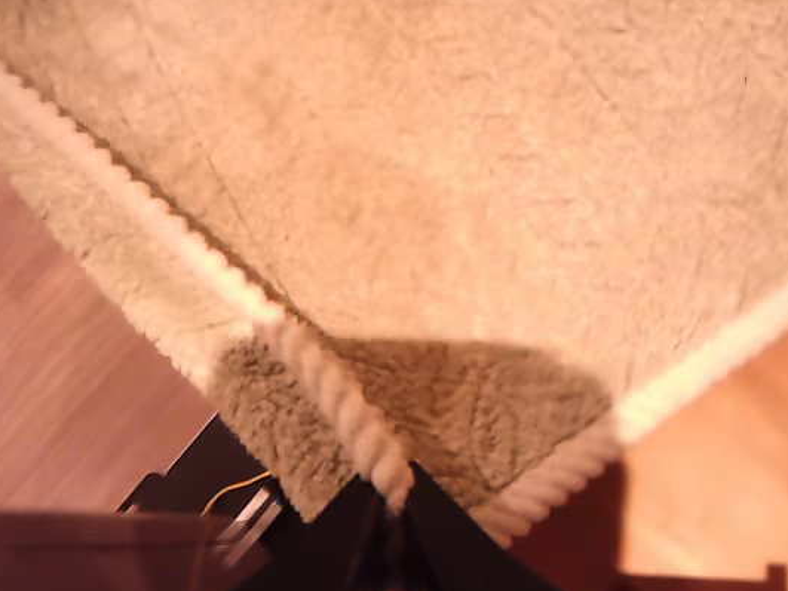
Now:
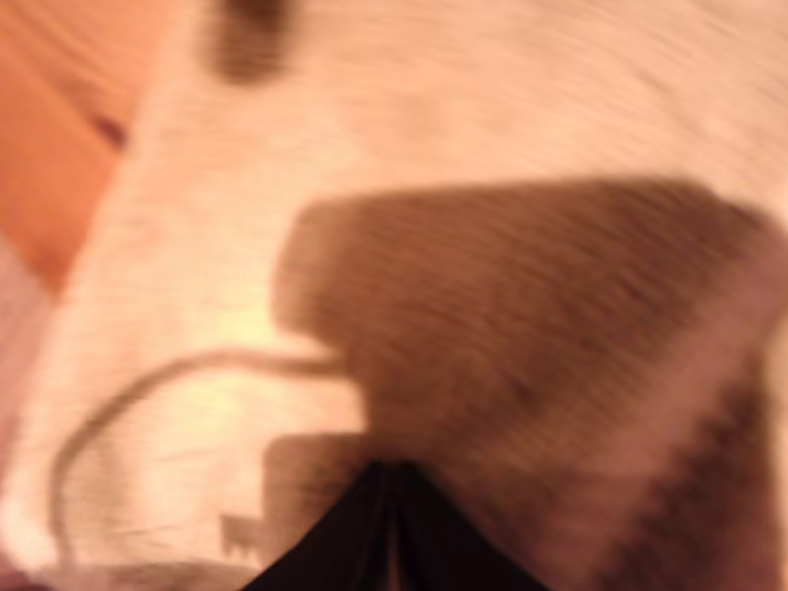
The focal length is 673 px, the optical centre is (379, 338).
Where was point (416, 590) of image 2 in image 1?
on the gripper
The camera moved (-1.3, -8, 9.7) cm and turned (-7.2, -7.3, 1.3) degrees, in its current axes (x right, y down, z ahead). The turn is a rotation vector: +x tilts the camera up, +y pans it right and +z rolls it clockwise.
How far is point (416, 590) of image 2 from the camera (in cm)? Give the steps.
Match in image 1: it moves with the camera, so can't triangulate
Depth by eye ≈ 10.2 cm
